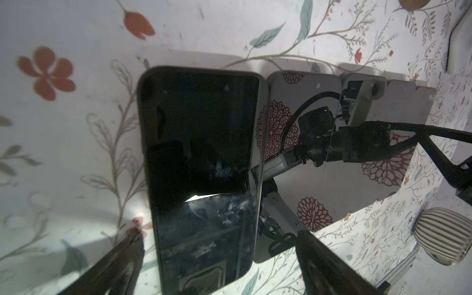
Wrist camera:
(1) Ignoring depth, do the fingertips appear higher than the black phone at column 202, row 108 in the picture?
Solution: No.
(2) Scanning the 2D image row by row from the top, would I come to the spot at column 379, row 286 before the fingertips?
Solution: No.
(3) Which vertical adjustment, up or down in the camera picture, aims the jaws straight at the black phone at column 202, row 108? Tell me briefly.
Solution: In the picture, up.
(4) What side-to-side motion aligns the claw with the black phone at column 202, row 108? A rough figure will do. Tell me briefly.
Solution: About 1 cm left.
